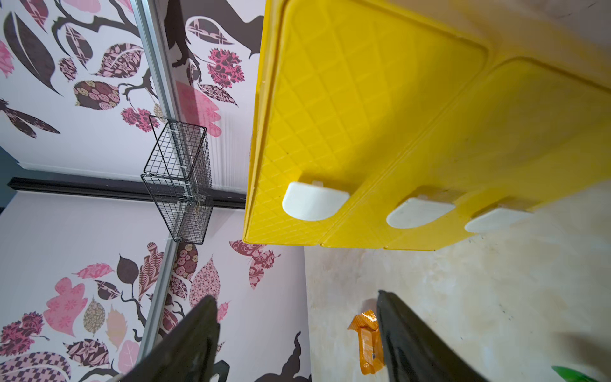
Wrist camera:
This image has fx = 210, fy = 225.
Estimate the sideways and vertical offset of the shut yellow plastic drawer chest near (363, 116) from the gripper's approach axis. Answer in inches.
Move 1.0 in right and 2.8 in up.
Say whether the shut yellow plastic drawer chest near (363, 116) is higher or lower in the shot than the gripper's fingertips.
In the shot, the shut yellow plastic drawer chest near (363, 116) appears higher than the gripper's fingertips.
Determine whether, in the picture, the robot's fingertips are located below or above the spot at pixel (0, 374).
In the picture, the robot's fingertips are above the spot at pixel (0, 374).
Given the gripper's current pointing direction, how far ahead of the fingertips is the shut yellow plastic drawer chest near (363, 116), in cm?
2.6 cm ahead.
